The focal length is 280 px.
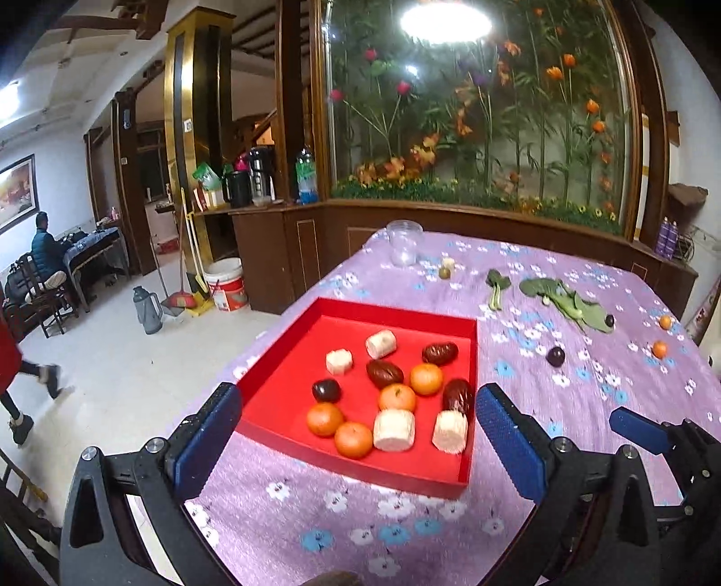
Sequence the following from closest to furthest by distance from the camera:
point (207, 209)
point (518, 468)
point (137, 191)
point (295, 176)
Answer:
point (518, 468)
point (295, 176)
point (207, 209)
point (137, 191)

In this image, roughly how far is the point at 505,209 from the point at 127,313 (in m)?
3.126

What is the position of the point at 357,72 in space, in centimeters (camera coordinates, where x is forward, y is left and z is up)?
(113.8, 1.1, 127.4)

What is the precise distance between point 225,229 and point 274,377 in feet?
6.814

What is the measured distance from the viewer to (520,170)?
114.9cm

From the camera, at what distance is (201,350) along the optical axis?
154.3 centimetres

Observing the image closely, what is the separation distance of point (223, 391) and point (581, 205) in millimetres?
1704

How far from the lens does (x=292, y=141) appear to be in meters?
1.444

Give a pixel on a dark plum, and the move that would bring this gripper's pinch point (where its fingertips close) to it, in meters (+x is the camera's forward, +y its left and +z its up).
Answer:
[326, 390], offset (0.142, 0.034, -0.054)

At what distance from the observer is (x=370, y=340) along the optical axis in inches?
13.11

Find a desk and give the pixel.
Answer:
[94,243]

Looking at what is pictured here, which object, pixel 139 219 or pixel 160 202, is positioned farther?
pixel 160 202

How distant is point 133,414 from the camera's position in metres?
1.047

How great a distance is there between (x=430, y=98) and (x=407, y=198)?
22.55 inches

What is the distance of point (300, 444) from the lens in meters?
0.202

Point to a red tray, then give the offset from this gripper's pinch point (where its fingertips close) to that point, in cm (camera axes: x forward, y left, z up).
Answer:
(289, 343), offset (21.6, 9.0, -1.6)

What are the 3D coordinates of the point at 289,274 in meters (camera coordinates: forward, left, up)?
(1.657, 0.433, 0.179)

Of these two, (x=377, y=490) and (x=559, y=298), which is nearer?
(x=377, y=490)

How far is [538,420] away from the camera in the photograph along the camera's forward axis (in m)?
0.234

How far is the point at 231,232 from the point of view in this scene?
206.2 cm

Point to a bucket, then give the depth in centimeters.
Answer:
[225,284], 179.1 centimeters
